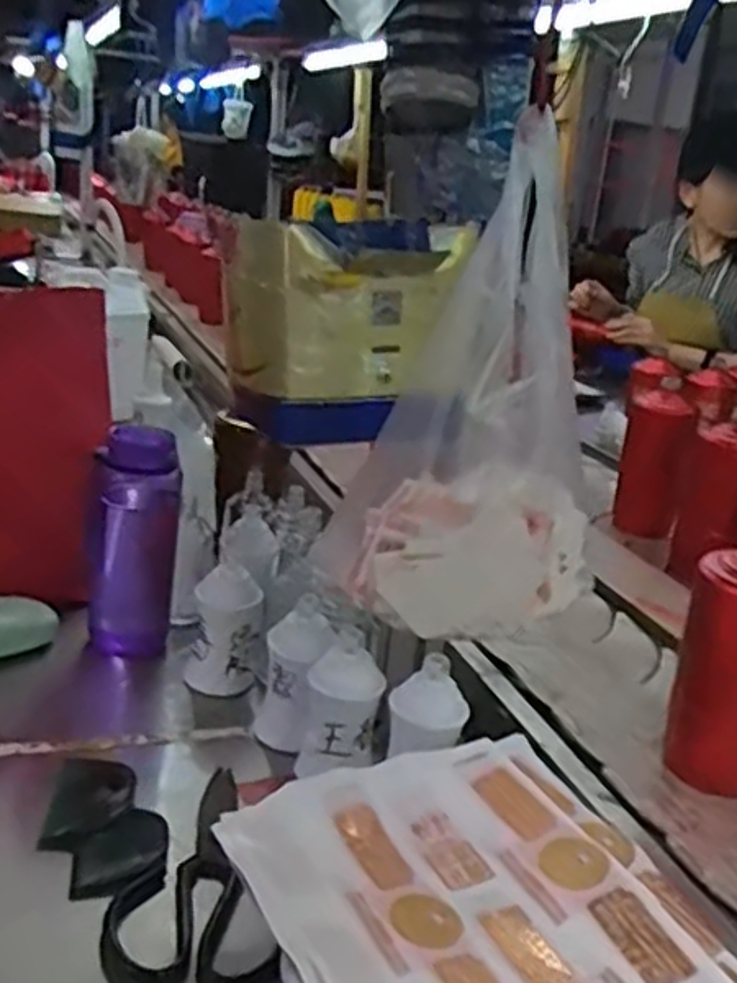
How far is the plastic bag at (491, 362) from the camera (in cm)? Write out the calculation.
Opposite edges: (553, 113), (328, 581)
Physical size: about 34.1 cm
Apparent size = sqrt((553 - 328)^2 + (581 - 113)^2) = 519 px
Focal length: about 950 px
Depth = focal length * physical size / apparent size = 950 * 34.1 / 519 = 62.4 cm
